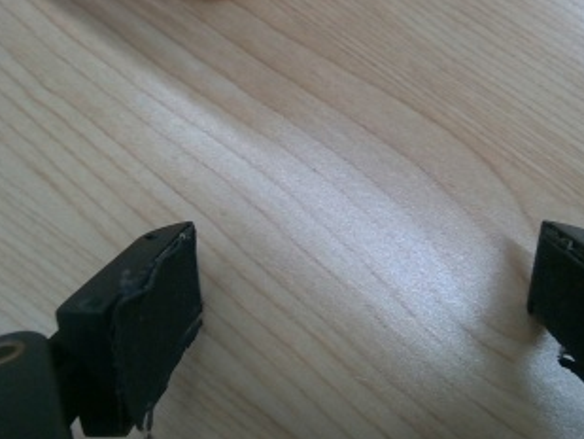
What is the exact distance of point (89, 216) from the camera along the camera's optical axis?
0.376ft

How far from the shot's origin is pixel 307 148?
0.372ft

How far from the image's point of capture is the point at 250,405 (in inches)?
3.85

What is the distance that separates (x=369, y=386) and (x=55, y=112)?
0.115 metres

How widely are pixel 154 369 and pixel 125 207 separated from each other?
0.181ft

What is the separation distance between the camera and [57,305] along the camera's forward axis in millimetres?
109

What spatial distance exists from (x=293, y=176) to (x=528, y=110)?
6.9cm

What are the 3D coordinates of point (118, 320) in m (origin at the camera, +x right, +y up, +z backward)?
(-0.025, -0.015, -0.063)

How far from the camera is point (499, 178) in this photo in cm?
10.5

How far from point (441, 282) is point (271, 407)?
0.051 m

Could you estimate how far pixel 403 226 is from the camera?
0.105m

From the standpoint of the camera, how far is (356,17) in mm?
123

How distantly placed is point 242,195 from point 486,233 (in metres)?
0.065

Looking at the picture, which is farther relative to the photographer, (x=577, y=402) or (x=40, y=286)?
(x=40, y=286)

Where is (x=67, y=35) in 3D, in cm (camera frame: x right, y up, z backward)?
(-6.8, 5.6, -13.1)

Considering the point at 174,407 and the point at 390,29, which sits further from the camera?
the point at 390,29

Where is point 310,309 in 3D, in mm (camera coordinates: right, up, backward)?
(5, -22, -102)

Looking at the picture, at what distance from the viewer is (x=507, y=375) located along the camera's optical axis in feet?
0.305

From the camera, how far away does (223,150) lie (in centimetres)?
11.6

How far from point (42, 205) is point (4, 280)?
2.1cm

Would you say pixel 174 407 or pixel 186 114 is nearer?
pixel 174 407
